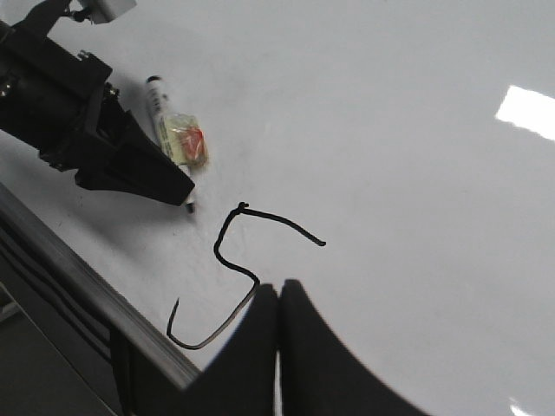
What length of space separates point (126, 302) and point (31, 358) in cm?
113.5

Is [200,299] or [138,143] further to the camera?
[200,299]

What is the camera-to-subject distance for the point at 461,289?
0.865 feet

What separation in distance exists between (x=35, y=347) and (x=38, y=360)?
0.046m

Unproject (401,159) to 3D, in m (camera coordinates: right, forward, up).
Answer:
(0.082, 0.292, 0.027)

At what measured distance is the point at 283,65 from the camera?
338mm

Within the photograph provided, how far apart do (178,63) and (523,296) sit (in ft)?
1.037

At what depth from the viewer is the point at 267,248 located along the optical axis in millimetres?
313

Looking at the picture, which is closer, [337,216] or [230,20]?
[337,216]

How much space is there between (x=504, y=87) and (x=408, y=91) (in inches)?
2.35

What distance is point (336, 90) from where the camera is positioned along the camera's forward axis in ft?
1.044

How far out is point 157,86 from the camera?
1.234 feet

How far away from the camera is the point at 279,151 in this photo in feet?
1.067

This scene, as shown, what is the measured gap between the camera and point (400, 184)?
28.9 centimetres

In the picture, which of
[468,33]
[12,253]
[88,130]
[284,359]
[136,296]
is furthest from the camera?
[12,253]

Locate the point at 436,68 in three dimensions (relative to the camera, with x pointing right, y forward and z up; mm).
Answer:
(108, 295, 90)

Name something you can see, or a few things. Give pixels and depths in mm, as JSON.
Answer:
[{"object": "whiteboard", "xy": [390, 173], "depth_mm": 293}]

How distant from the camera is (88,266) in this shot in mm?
364
